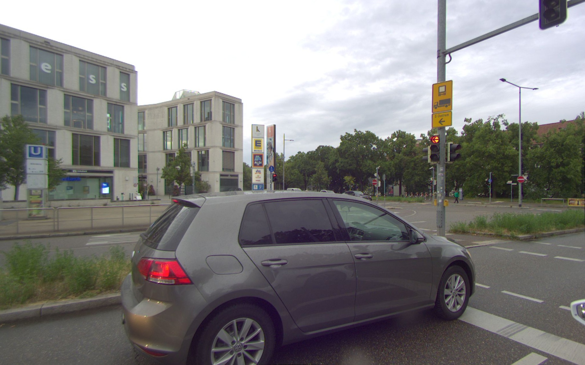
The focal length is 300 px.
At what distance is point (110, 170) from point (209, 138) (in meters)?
16.0

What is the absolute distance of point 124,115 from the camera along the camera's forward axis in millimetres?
37049

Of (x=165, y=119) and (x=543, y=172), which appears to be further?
(x=165, y=119)

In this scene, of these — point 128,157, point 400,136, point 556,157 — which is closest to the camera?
point 128,157

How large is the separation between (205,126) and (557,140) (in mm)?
51095

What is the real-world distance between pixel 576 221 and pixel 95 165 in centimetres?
4125

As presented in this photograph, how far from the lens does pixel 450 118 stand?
9.18m

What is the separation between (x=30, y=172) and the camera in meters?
15.6

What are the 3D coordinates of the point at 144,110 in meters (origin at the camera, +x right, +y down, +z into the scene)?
(-28.17, -13.50, 56.42)

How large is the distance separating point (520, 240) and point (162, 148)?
5516 cm

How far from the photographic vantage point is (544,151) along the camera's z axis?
41163 mm

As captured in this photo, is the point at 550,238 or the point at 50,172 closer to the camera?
the point at 550,238

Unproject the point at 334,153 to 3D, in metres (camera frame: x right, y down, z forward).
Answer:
(8.80, -6.66, 66.63)

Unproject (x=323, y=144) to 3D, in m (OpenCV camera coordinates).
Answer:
(7.02, -9.48, 74.14)

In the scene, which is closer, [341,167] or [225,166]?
[225,166]

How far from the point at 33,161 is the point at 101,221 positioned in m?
5.66

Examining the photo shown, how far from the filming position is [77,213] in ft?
59.2

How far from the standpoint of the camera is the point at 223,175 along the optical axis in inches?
1957

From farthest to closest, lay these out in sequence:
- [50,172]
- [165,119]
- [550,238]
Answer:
1. [165,119]
2. [50,172]
3. [550,238]

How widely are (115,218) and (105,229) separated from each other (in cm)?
402

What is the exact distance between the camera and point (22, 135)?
68.5ft

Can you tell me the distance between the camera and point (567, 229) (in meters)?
11.8

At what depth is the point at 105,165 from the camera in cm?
3524
